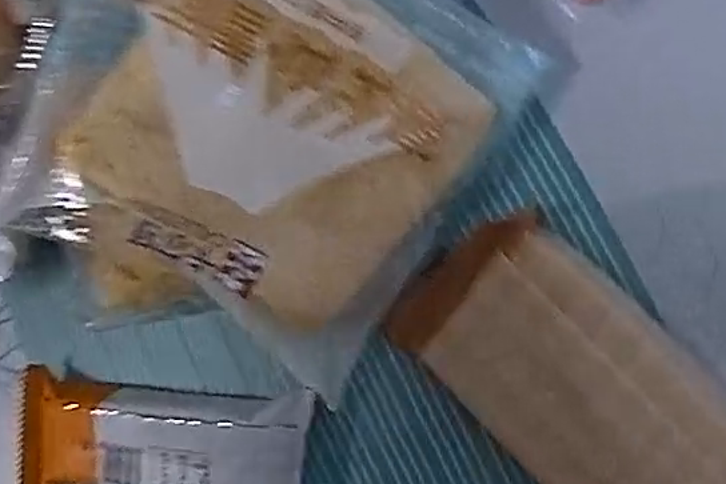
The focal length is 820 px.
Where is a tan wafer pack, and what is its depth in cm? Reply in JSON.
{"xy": [597, 403], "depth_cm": 22.8}
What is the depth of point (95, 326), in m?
0.311
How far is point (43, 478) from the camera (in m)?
0.309
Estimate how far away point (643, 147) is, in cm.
23.6
